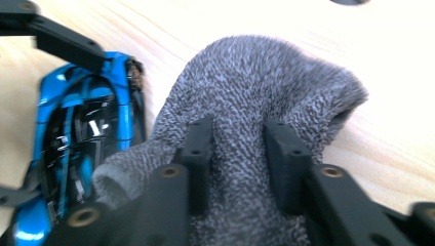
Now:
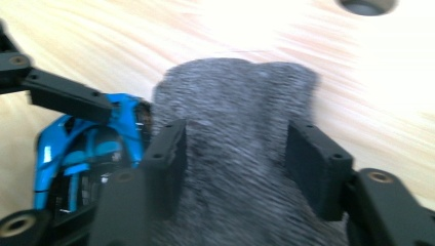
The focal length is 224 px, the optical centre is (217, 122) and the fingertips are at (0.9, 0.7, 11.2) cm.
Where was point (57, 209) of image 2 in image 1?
[54, 136]
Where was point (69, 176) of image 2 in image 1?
[65, 112]
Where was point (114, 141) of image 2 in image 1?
[106, 88]
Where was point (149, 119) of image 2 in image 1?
[139, 76]
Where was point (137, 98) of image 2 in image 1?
[129, 56]
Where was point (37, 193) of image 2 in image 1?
[38, 124]
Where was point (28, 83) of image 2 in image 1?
[34, 26]
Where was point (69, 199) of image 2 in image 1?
[64, 130]
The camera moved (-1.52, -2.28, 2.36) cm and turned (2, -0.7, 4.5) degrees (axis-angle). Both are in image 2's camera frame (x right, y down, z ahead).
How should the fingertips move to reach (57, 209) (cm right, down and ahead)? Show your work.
Match in image 1: (54, 136)
Lens distortion: small
Corrected for the turn = (54, 136) rotated by (-2, 0.7, -4.5) degrees = (59, 156)
Parallax in y = 156 − 209 = -53 px
Pixels from centre = 156 − 122 = 34 px
Depth = (focal length × move down − pixels from centre × move ahead) / parallax = (224 × (-2.28) − 34 × 2.36) / (-53) = (-510.72 − 80.24) / (-53) = -590.96 / (-53) = 11.2 cm
Right of the camera = (x − centre x) × depth / focal length = (57 − 217) × 11.2 / 224 = -8.0 cm
Down from the camera = (y − centre y) × depth / focal length = (209 − 122) × 11.2 / 224 = 4.3 cm
Offset = (right, down, depth) − fingertips = (-8.0, 4.3, 11.2) − (0.9, 0.7, 11.2) = (-8.9, 3.6, 0.0) cm
Would closing now pinch that exact spot? no
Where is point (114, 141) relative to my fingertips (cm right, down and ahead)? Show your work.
Match in image 1: (106, 88)
Lens distortion: small
Corrected for the turn = (106, 88) rotated by (-2, 0.7, -4.5) degrees = (108, 105)
Parallax in y = 105 − 141 = -36 px
Pixels from centre = 105 − 122 = -17 px
Depth = (focal length × move down − pixels from centre × move ahead) / parallax = (224 × (-2.28) − (-17) × 2.36) / (-36) = (-510.72 − (-40.12)) / (-36) = -470.6 / (-36) = 13.1 cm
Right of the camera = (x − centre x) × depth / focal length = (114 − 217) × 13.1 / 224 = -6.0 cm
Down from the camera = (y − centre y) × depth / focal length = (141 − 122) × 13.1 / 224 = 1.1 cm
Offset = (right, down, depth) − fingertips = (-6.0, 1.1, 13.1) − (0.9, 0.7, 11.2) = (-6.9, 0.4, 1.9) cm
Would closing now pinch that exact spot? no
